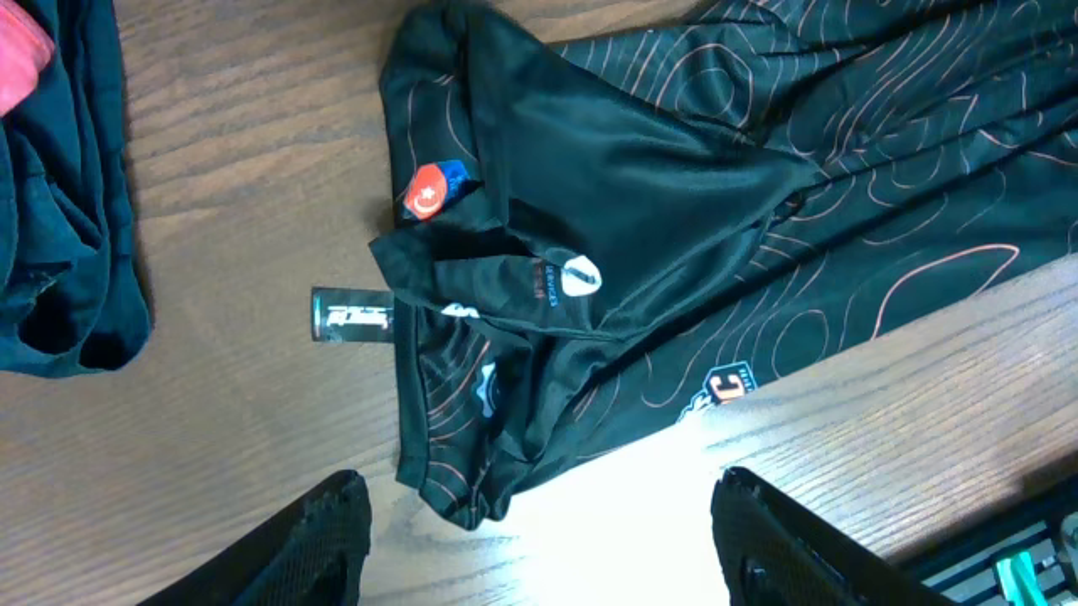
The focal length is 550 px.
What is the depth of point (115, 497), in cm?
31.4
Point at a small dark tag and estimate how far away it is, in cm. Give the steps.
Position in the image: (349, 312)
Opposite edges: (312, 315), (393, 315)
Apparent span = 393 − 312 = 81 px
Real span ≈ 4.5 cm
Depth = focal length × real span ÷ apparent span = 550 × 4.5 ÷ 81 = 30.6 cm
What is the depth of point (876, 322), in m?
0.332
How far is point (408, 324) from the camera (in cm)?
31.0
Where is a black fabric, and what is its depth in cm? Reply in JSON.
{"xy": [795, 160], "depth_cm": 29.9}
